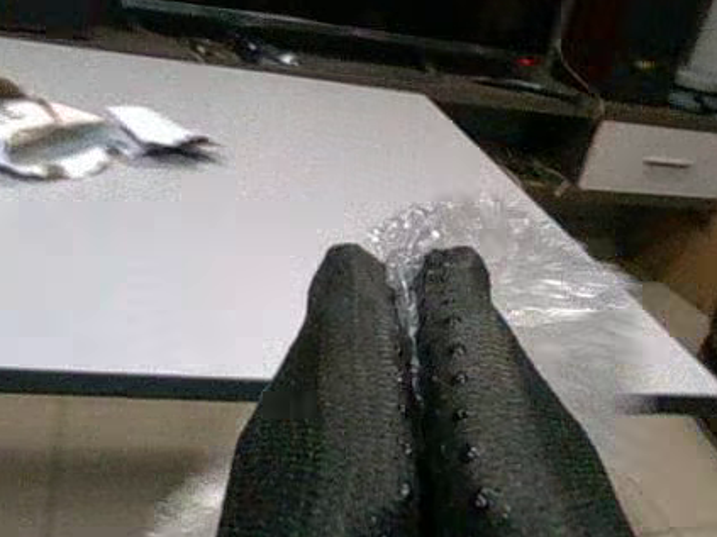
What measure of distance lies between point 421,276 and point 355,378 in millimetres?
31

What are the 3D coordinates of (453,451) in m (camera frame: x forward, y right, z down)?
(0.063, 0.009, 0.016)

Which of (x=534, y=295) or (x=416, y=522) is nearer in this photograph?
(x=416, y=522)

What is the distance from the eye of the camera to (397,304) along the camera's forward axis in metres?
0.088

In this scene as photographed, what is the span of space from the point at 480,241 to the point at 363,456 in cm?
5.9

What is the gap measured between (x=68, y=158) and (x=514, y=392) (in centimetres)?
54.2

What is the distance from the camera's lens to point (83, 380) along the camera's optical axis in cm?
33.7

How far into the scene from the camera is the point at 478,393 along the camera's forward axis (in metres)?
0.067

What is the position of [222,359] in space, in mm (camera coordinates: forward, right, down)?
(360, -71, 47)

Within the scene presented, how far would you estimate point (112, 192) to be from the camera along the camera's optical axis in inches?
20.19

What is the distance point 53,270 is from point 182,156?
0.731ft

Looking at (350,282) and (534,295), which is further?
(534,295)

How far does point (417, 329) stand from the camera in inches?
3.24

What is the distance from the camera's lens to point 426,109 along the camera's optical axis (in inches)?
36.32

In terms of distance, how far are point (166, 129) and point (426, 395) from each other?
57.3 cm

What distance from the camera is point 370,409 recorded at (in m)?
0.064

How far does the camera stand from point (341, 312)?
78mm

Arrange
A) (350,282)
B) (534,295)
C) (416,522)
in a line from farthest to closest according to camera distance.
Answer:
(534,295) → (350,282) → (416,522)

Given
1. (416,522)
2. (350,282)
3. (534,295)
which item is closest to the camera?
(416,522)

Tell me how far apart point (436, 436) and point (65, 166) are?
534 mm

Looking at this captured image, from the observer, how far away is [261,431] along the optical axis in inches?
2.60

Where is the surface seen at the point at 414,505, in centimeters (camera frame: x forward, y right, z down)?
(6.1, 0.5, 2.0)
